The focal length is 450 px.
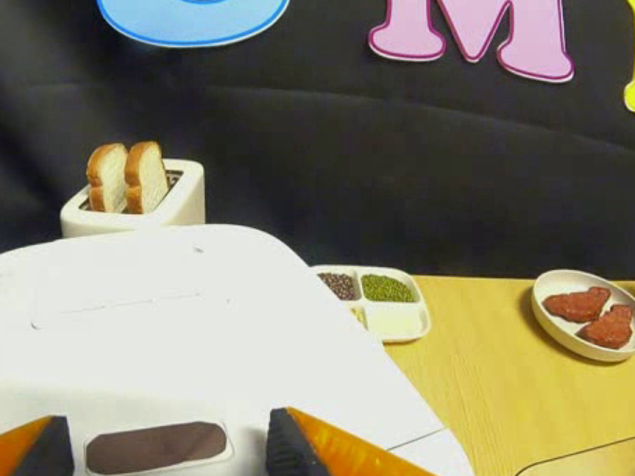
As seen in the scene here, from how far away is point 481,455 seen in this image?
352 mm

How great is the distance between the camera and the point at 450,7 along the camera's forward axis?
55.8 centimetres

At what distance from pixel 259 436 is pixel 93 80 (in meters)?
0.591

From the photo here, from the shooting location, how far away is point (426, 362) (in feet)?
1.570

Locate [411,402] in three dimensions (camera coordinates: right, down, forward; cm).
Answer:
(4.8, 8.3, 19.0)

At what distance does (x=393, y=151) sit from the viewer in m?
0.643

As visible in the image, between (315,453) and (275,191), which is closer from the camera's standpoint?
(315,453)

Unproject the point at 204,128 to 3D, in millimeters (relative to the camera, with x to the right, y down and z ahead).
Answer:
(-154, -177, 598)

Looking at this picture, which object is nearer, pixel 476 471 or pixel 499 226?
pixel 476 471

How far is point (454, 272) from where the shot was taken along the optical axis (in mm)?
739

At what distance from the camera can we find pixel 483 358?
19.36 inches

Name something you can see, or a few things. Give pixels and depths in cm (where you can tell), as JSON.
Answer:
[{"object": "white rice cooker", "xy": [162, 345]}, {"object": "toaster", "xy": [174, 208], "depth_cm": 44.3}]

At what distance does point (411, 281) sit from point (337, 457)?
0.505m

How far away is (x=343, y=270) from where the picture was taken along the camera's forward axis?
0.638 m

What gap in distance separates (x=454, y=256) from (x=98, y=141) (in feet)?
1.976

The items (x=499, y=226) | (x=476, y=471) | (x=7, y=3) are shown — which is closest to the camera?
(x=476, y=471)

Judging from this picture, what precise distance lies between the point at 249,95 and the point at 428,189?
308 millimetres

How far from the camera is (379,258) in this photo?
2.363 ft
